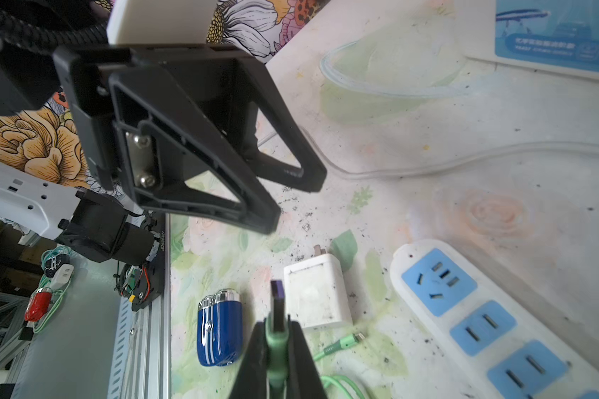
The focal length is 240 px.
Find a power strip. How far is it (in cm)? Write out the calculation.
Pixel: (510, 353)
Edge pixels: (467, 375), (524, 308)
Apparent span = √((524 - 467)² + (375 - 308)²) = 88 px
Actual span ≈ 5.1 cm
Depth = focal length · actual span / apparent span = 240 · 5.1 / 88 = 13.9 cm
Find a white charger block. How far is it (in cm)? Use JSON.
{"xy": [313, 278], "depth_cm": 22.4}
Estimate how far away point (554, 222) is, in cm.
17.4
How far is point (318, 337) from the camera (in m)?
0.23
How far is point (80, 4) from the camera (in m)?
0.14
